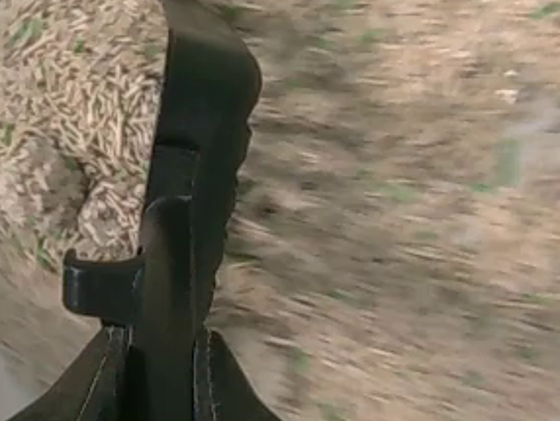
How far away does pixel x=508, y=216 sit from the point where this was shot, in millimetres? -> 228 mm
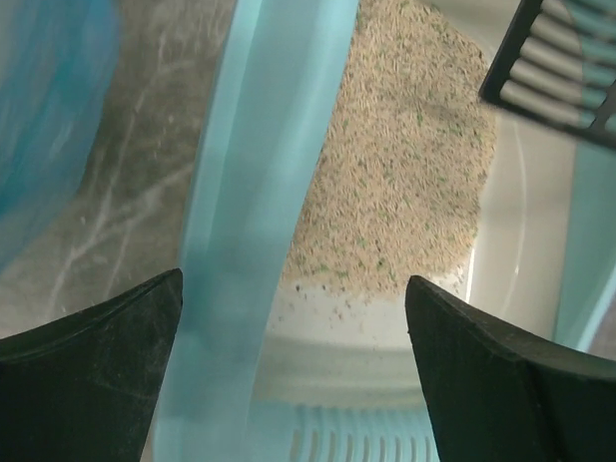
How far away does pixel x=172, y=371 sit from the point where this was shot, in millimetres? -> 203 mm
